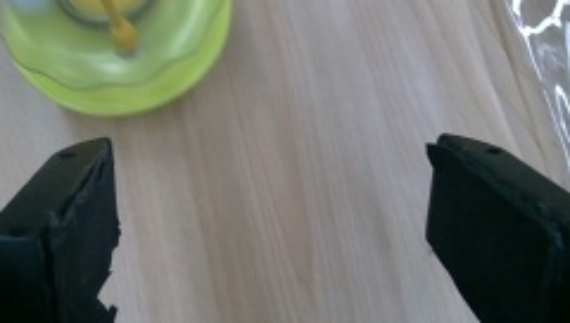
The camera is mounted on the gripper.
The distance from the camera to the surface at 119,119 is 218 mm.
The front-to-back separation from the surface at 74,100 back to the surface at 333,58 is 60 mm.
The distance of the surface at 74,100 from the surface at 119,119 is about 36 mm.
